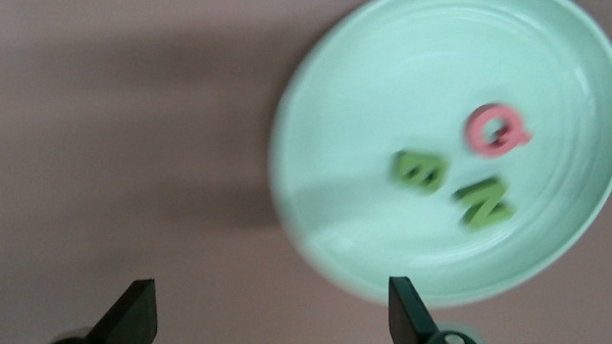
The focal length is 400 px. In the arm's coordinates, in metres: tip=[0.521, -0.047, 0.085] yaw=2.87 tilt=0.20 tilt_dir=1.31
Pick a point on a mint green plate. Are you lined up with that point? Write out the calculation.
Mint green plate: pixel (446, 46)
Going straight down, the gripper lands at: (279, 190)
Offset right in the picture ≈ 0.094 m
Offset up in the picture ≈ 0.090 m
Picture right, in the arm's axes = (cos(yaw), sin(yaw)) = (cos(2.87), sin(2.87)) = (-0.963, 0.268)
Picture up, in the arm's axes = (-sin(yaw), cos(yaw)) = (-0.268, -0.963)
Move = offset right * picture right + offset up * picture up = 0.094 * (-0.963, 0.268) + 0.090 * (-0.268, -0.963) = (-0.115, -0.061) m
New position = tip + move = (0.521, -0.047) + (-0.115, -0.061) = (0.406, -0.108) m
Length of the move = sqrt((-0.115)^2 + (-0.061)^2) = 0.130 m
Lined up (within 0.02 m)? 0.130 >= 0.02, so no
